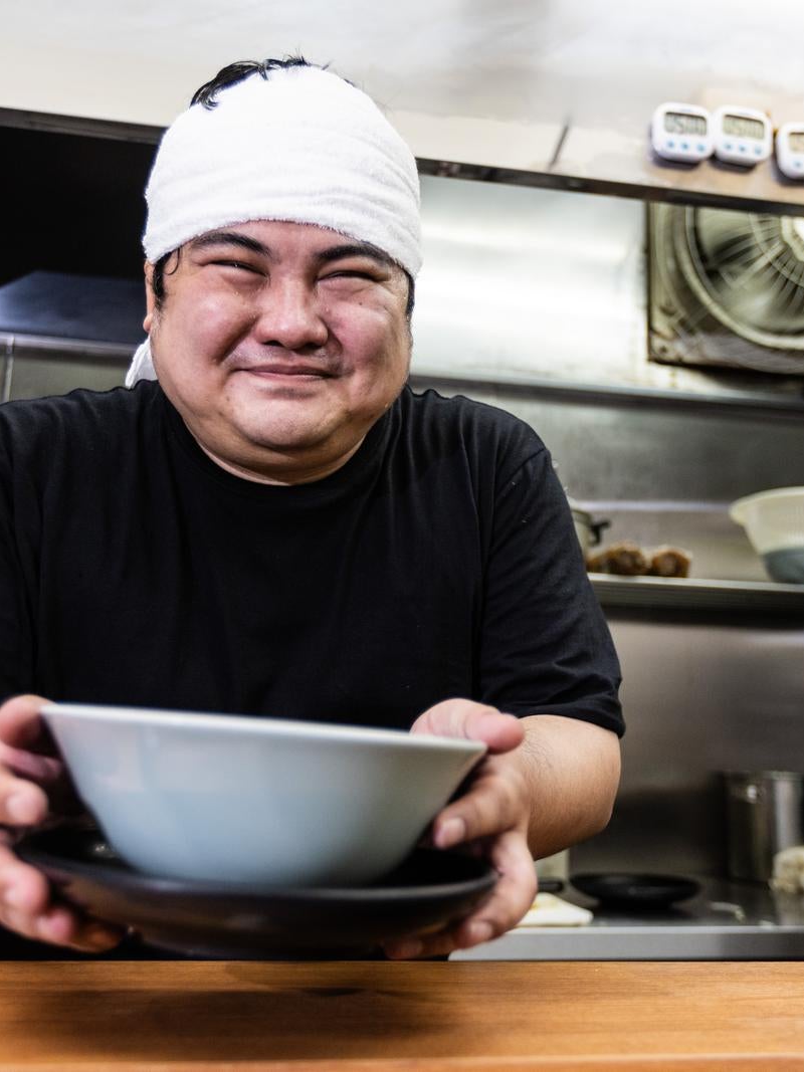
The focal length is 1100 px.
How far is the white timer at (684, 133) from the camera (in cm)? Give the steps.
Edge pixels: (649, 133), (710, 133)
Real span ≈ 8.3 cm
Span in the image = 710 − 649 = 61 px
Depth = focal length × real span ÷ span in the image = 1100 × 8.3 ÷ 61 = 149.7 cm
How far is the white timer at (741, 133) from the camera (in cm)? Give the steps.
Edge pixels: (742, 107), (742, 167)
Real span ≈ 8.4 cm
Span in the image = 167 − 107 = 60 px
Depth = focal length × real span ÷ span in the image = 1100 × 8.4 ÷ 60 = 154.0 cm
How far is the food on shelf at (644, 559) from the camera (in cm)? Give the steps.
Edge pixels: (585, 559), (690, 563)
Real span ≈ 23.1 cm
Span in the image = √((690 − 585)² + (563 − 559)²) = 105 px
Depth = focal length × real span ÷ span in the image = 1100 × 23.1 ÷ 105 = 242.0 cm
